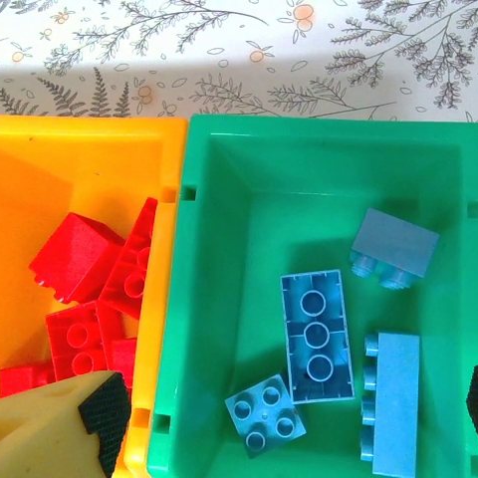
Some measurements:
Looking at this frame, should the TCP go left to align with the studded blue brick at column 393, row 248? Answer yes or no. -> no
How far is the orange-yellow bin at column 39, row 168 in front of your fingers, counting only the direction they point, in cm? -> Close to 14.7 cm.
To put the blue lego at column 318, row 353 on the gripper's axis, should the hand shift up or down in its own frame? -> It's down.
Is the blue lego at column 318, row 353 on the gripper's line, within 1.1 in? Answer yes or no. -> no
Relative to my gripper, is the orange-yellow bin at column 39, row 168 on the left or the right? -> It's left for the orange-yellow bin at column 39, row 168.
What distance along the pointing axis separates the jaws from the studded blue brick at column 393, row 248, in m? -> About 0.071 m.
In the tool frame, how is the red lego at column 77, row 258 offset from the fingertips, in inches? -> The gripper should go 4.7 in to the left, 1.1 in down and 4.6 in forward.
